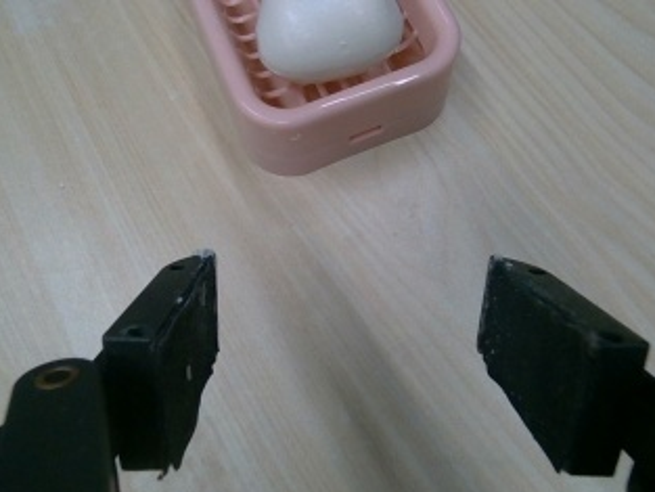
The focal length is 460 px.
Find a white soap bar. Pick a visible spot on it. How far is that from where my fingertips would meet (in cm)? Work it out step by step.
Where the fingertips would meet: at (340, 277), depth: about 11.2 cm
White soap bar: at (325, 38), depth: about 14.8 cm
Ahead = object depth - fingertip depth = 14.8 - 11.2 = 3.6 cm
Right of the fingertips: about -0.2 cm
Down from the fingertips: about -7.6 cm
Straight-line distance = sqrt(ahead^2 + right^2 + down^2) = sqrt(3.6^2 + (-0.2)^2 + (-7.6)^2) = 8.4 cm
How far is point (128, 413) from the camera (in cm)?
6.8
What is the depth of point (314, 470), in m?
0.15
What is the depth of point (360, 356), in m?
0.16
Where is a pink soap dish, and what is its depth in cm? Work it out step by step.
Position in the image: (306, 124)
Edge pixels: (227, 87), (446, 87)
Span in the image = 446 - 227 = 219 px
Physical span: about 7.9 cm
Depth = focal length * physical span / span in the image = 460 * 7.9 / 219 = 16.6 cm
